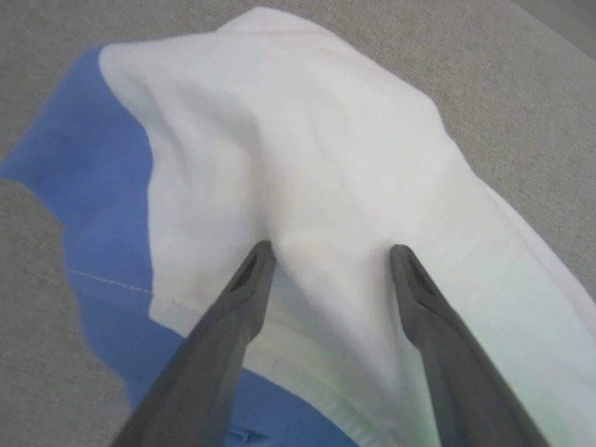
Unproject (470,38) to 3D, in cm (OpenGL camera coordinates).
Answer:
(11.4, 12.2, -19.0)

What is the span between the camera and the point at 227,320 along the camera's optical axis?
77 mm

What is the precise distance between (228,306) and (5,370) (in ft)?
0.37

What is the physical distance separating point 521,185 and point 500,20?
124 millimetres

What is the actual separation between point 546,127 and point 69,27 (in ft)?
0.91

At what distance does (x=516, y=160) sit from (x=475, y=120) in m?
0.04

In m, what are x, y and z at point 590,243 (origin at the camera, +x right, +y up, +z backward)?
(0.194, -0.014, -0.185)

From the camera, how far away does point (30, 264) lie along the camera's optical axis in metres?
0.13

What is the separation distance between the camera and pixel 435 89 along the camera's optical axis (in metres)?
0.17

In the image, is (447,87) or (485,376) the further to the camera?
(447,87)

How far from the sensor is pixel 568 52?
213 mm

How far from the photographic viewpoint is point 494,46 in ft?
0.64

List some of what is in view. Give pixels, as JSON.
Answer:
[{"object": "garment", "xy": [307, 142]}]

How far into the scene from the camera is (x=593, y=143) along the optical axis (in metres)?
0.20

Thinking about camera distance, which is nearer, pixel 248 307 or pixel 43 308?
pixel 248 307

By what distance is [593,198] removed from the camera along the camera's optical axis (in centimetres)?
19.1

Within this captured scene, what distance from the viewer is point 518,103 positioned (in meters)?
0.19

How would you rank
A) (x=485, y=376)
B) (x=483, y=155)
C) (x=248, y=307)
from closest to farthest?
1. (x=485, y=376)
2. (x=248, y=307)
3. (x=483, y=155)
